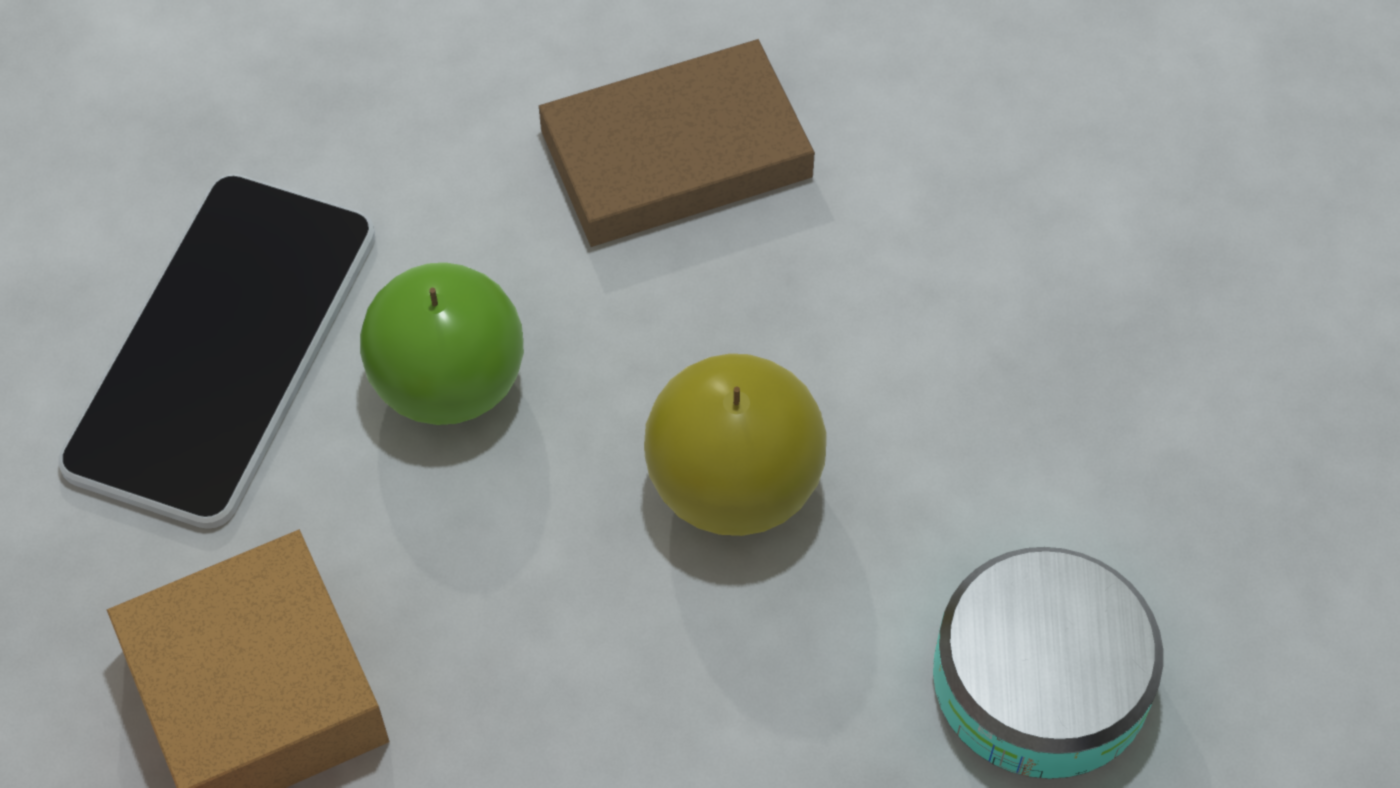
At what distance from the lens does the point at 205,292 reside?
1011 mm

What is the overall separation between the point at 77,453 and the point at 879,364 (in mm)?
333

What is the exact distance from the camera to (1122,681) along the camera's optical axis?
89.3 cm

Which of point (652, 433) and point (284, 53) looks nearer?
point (652, 433)

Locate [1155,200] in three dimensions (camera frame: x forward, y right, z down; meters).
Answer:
(1.044, 0.199, -0.085)

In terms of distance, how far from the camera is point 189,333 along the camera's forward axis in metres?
1.000

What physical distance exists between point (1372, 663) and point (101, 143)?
23.06 inches

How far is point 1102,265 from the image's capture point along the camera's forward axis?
1.027 metres

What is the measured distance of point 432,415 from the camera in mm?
956

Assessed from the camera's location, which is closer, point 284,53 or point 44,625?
point 44,625

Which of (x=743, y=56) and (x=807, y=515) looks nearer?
(x=807, y=515)

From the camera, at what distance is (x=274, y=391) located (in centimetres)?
98.6

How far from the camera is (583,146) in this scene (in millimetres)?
1034

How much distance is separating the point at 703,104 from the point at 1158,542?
0.901 ft

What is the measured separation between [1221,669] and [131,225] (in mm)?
497

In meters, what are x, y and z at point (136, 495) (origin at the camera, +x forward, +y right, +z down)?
(0.962, -0.227, 0.041)

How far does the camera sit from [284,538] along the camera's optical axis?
0.921 metres
